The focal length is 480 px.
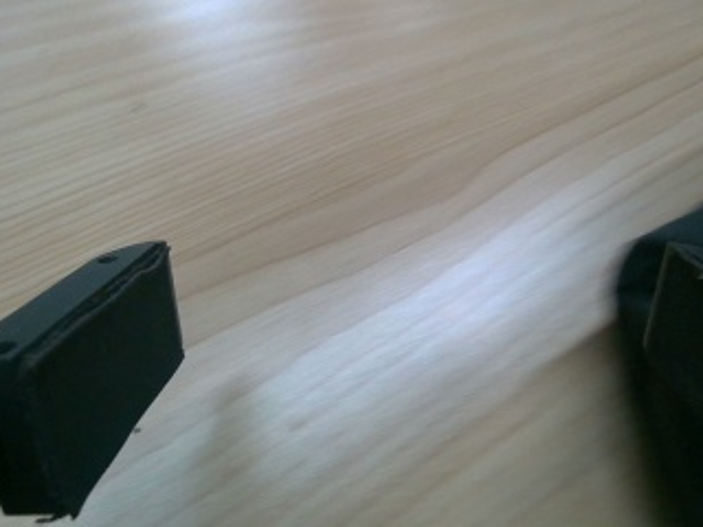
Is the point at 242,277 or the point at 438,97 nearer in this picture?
the point at 242,277

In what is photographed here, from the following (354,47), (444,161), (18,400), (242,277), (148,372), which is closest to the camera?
(18,400)

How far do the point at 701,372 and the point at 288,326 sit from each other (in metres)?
0.094

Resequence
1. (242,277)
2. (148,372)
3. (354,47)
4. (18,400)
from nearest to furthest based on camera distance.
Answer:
(18,400)
(148,372)
(242,277)
(354,47)

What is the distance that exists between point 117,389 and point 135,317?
0.011 meters

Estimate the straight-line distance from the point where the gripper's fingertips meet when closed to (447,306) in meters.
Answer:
0.035

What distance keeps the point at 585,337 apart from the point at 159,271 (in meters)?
0.110

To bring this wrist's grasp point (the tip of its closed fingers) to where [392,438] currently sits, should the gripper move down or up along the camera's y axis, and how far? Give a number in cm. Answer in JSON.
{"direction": "down", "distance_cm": 4.8}

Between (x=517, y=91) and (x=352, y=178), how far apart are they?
0.252 feet

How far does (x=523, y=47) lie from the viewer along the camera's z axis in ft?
0.628

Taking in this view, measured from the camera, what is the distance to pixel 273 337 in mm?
130

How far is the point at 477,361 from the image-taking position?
12.6 cm

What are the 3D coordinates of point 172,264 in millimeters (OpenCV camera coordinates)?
(-51, 0, 141)

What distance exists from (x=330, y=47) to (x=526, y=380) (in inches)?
5.71

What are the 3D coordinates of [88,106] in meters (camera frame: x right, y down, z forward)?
(-0.091, -0.055, 0.172)

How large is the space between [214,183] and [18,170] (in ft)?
0.204

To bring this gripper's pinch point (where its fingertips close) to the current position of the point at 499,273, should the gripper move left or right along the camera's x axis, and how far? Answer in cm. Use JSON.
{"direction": "right", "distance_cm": 3.2}

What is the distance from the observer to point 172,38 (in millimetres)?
191

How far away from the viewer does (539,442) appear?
116 mm

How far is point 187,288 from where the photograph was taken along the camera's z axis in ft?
0.449

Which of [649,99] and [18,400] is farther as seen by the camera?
[649,99]

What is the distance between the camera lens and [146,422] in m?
0.119

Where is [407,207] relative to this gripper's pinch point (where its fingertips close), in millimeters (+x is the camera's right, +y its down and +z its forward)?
(6, -13, 43)

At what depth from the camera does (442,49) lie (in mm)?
190

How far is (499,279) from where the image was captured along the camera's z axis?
0.452ft

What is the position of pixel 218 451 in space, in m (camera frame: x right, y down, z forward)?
(-0.032, 0.045, 0.116)
